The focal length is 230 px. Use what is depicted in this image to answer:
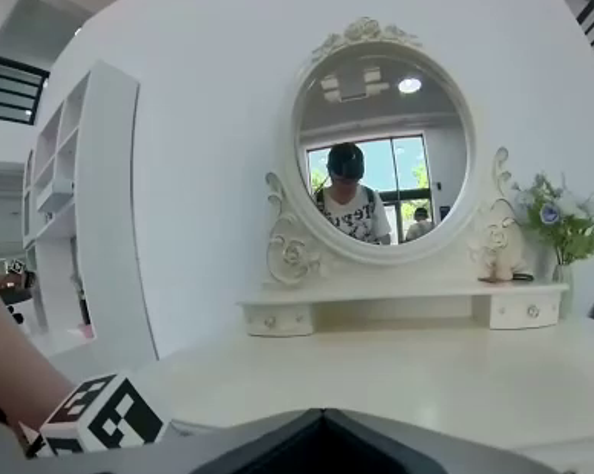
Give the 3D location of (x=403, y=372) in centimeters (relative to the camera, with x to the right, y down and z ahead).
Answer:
(15.7, 19.5, 27.8)

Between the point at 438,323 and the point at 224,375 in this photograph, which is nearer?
the point at 224,375

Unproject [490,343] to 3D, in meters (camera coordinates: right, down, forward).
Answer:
(0.349, 0.175, 0.302)

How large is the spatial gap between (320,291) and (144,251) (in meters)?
0.762

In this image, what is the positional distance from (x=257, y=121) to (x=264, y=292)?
0.501 metres

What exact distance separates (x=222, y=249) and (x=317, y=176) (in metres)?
0.357

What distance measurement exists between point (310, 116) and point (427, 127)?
31.8 centimetres

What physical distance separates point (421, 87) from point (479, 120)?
0.181m

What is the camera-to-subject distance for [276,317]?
1.612 feet

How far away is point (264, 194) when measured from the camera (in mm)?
661

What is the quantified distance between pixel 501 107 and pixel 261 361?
32.41 inches

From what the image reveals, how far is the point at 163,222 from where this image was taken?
82.7 centimetres

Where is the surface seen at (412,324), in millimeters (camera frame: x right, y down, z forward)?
(265, 194, 460)

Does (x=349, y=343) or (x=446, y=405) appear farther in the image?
(x=349, y=343)

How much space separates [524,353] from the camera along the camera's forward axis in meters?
0.238

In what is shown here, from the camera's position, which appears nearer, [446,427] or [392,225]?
[446,427]

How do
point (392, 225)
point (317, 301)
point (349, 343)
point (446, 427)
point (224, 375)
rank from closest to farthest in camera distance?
point (446, 427)
point (224, 375)
point (349, 343)
point (317, 301)
point (392, 225)

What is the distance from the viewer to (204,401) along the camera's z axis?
0.859ft

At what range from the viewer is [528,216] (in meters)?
0.375

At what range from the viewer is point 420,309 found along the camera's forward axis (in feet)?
1.629

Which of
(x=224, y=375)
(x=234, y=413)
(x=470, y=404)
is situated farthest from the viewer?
(x=224, y=375)

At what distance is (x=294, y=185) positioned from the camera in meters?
0.604

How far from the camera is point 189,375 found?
343 mm
